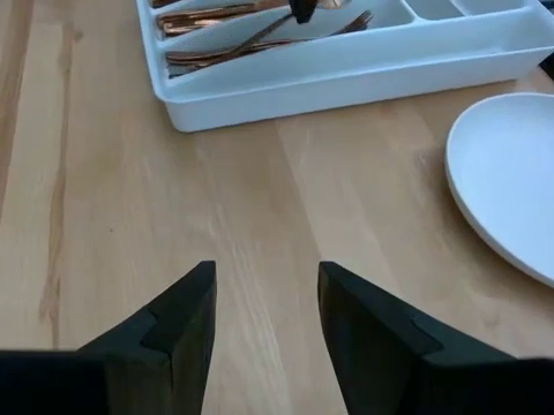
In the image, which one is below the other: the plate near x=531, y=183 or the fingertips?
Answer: The fingertips.
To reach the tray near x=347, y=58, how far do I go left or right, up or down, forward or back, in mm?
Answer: 98 mm to the right, then 67 mm up, then 289 mm forward.
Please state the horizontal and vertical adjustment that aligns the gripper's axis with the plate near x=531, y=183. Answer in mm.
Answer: 233 mm to the right, then 31 mm down.
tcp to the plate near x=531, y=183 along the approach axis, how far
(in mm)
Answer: Approx. 195 mm.
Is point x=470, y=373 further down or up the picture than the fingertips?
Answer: Down.
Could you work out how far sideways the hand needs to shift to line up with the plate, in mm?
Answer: 233 mm to the right.
